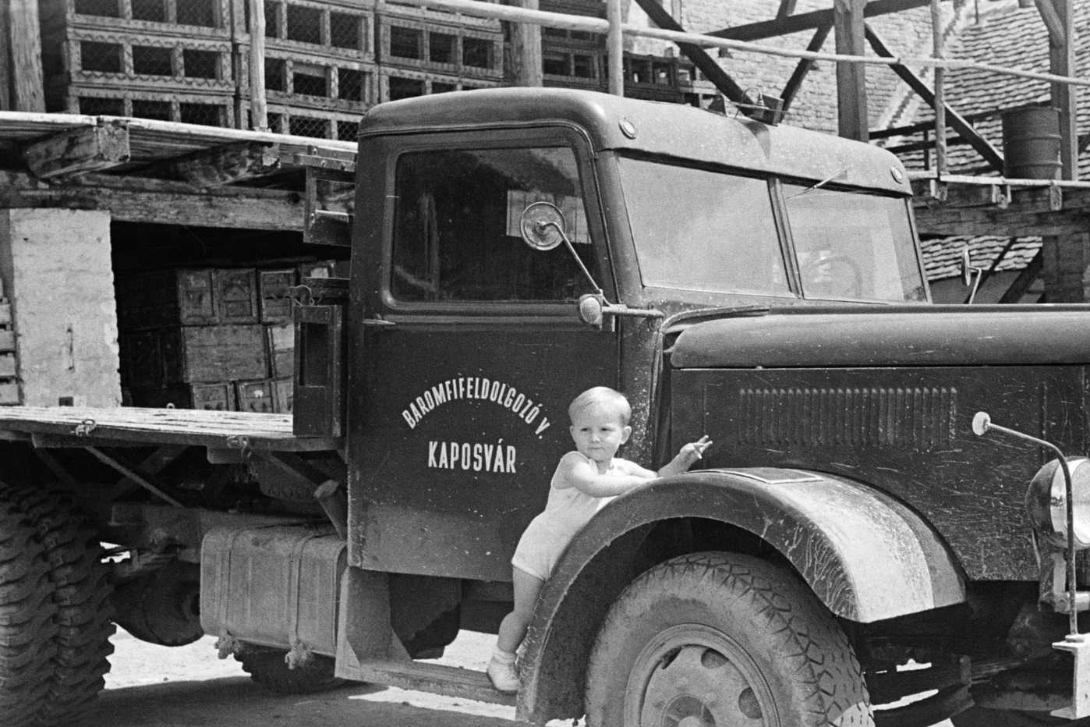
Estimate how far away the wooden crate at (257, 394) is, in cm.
1282.0
